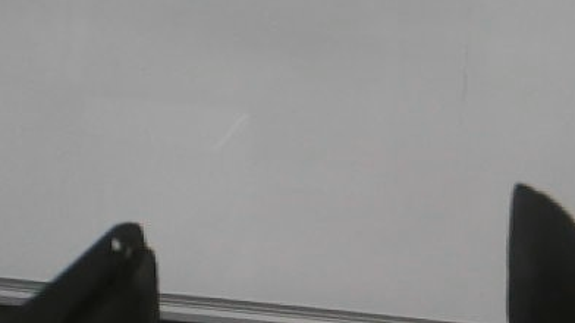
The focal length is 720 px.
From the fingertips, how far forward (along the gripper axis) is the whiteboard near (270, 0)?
23.3cm

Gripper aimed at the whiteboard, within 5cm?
Yes

